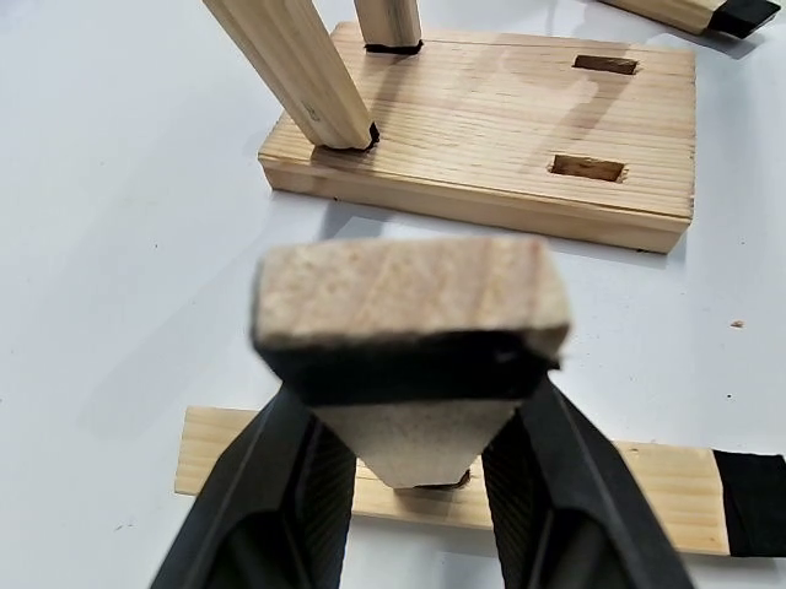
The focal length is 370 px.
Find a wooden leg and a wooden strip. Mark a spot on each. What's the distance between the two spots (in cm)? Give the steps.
Wooden leg: at (283, 37), depth ~ 15.0 cm
Wooden strip: at (678, 479), depth ~ 14.1 cm
Gap in the image plane ~ 23.2 cm
Depth gap = 15.0 - 14.1 = 0.9 cm
Distance = sqrt(gap in the image plane**2 + depth gap**2) = sqrt(23.2**2 + 0.9**2) = 23.2 cm
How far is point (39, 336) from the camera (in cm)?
20.8
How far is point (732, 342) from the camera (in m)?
0.167
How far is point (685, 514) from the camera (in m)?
0.137
